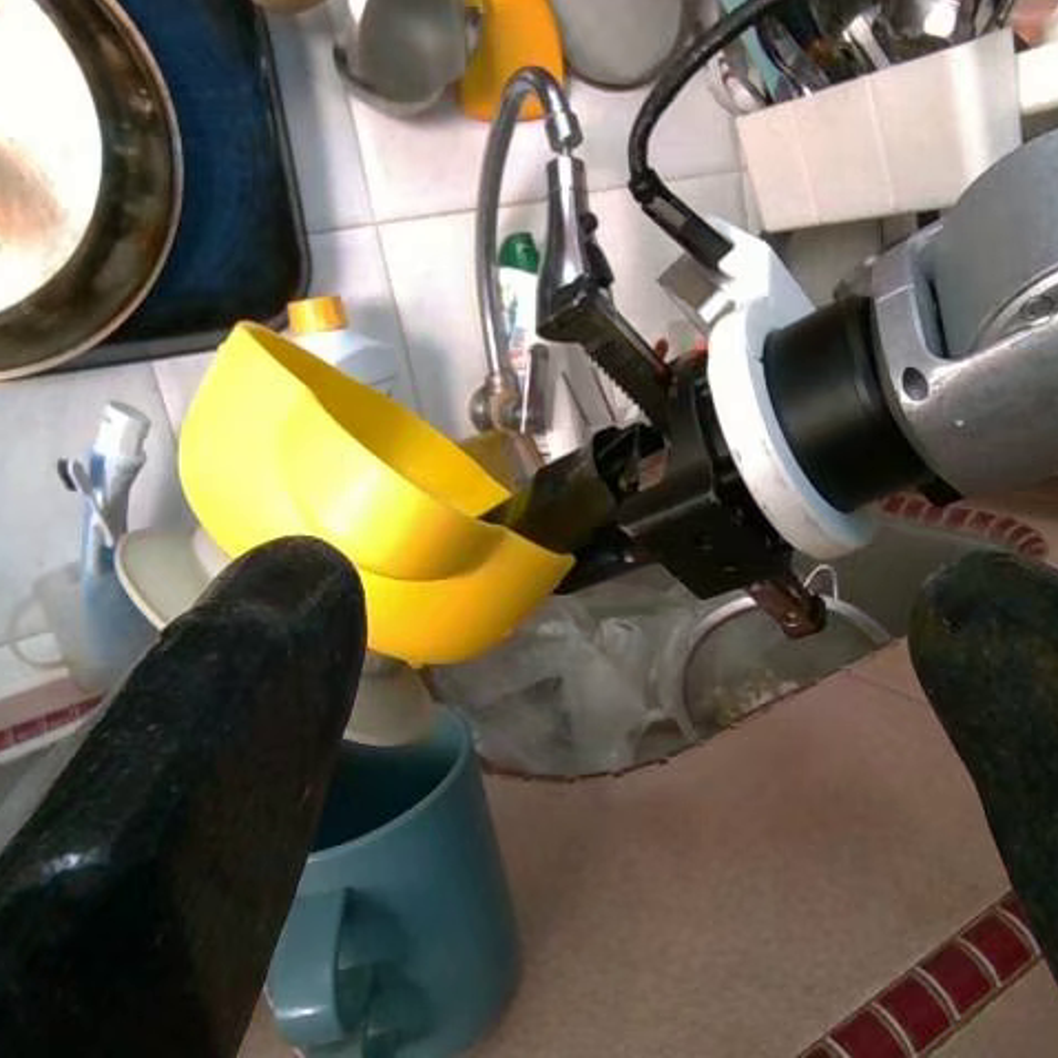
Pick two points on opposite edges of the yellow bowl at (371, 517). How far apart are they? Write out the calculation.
Actual size ≈ 10.1 cm
Endpoints: (193, 400), (523, 616)
Size in the image = sqrt((523 - 193)^2 + (616 - 400)^2) = 394 px
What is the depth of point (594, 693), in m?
0.692
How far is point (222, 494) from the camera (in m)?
0.220
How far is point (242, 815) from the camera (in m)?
0.069
